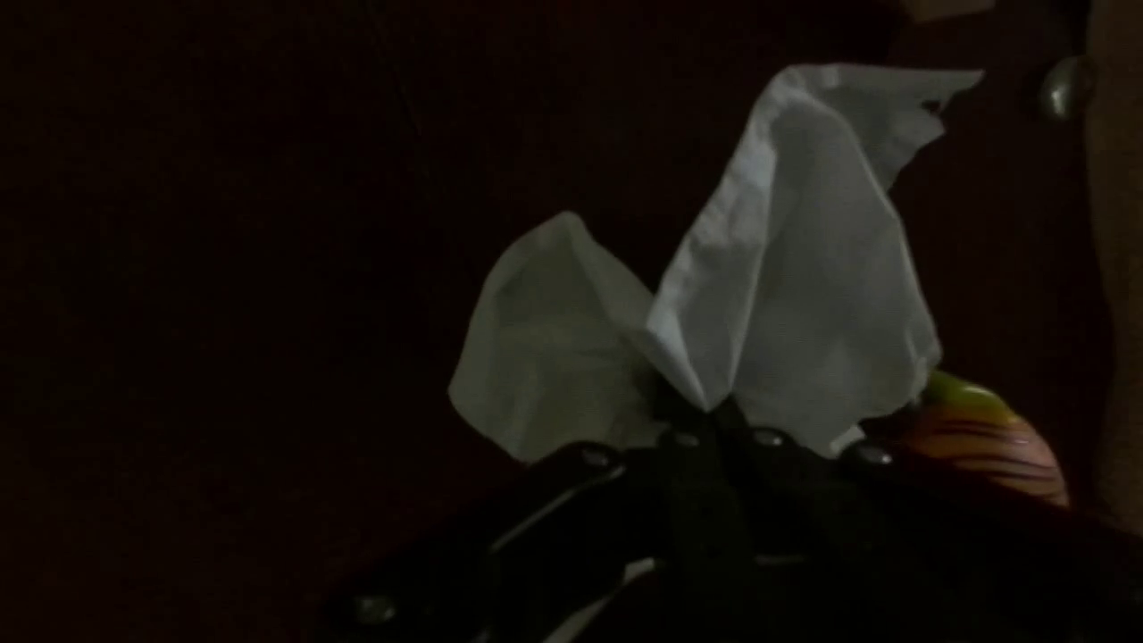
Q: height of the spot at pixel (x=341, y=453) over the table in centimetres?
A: 0.0
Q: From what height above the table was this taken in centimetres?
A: 16.5
